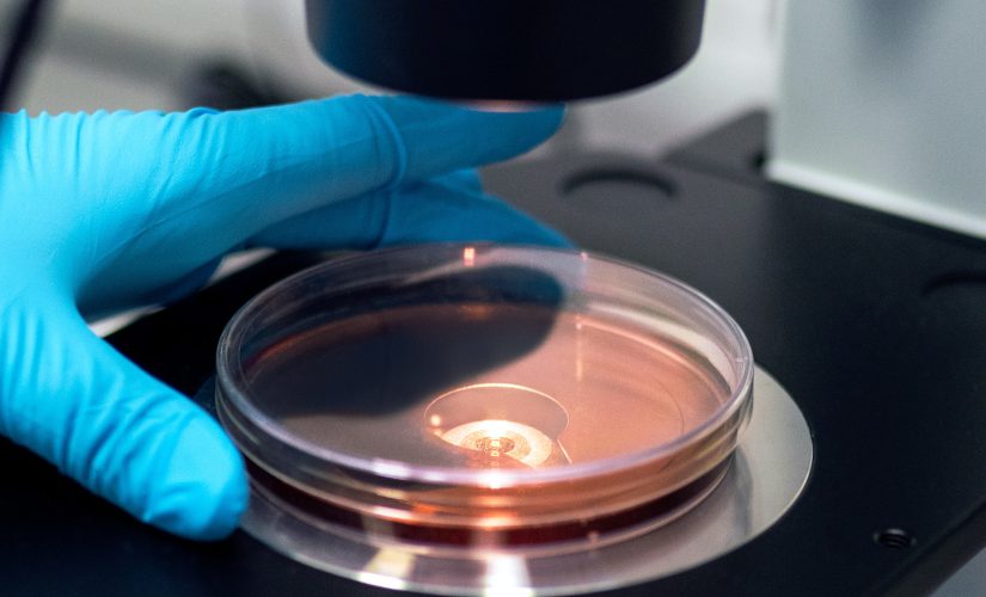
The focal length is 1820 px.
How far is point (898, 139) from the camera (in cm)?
37.8
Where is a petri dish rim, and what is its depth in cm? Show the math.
Pixel: (470, 477)
Edges: (216, 371), (747, 386)
Size in pixels = sqrt((747 - 216)**2 + (386 - 371)**2) = 531 px
Actual size ~ 8.7 cm
Depth = focal length * actual size / size in pixels = 1820 * 8.7 / 531 = 29.8 cm
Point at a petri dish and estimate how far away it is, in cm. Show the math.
Pixel: (479, 402)
Edges: (216, 402), (752, 398)
Size in pixels = sqrt((752 - 216)**2 + (402 - 398)**2) = 536 px
Actual size ~ 9.6 cm
Depth = focal length * actual size / size in pixels = 1820 * 9.6 / 536 = 32.6 cm
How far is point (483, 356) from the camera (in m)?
0.339
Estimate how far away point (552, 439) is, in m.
0.319
